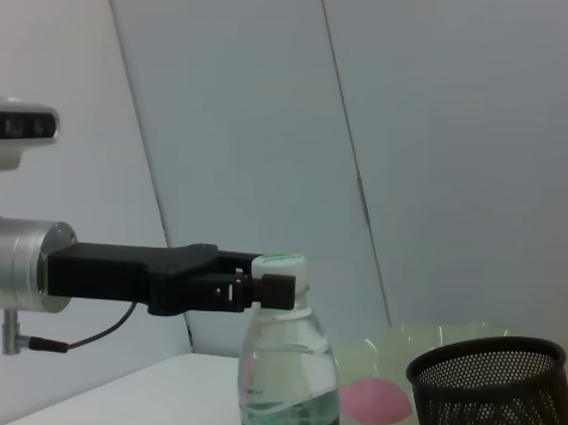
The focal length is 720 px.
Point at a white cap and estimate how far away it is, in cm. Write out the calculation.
Location: (284, 265)
Edge pixels: (252, 272), (307, 272)
Size in pixels = 307 − 252 = 55 px
True size ≈ 3.3 cm
Depth = focal length × true size ÷ size in pixels = 720 × 3.3 ÷ 55 = 43.2 cm
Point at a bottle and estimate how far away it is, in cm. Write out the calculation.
Location: (286, 366)
Edge pixels: (240, 394), (337, 389)
Size in pixels = √((337 − 240)² + (394 − 389)²) = 97 px
True size ≈ 5.8 cm
Depth = focal length × true size ÷ size in pixels = 720 × 5.8 ÷ 97 = 43.1 cm
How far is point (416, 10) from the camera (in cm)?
59.8
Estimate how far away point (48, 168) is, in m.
0.921
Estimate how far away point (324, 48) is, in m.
0.689
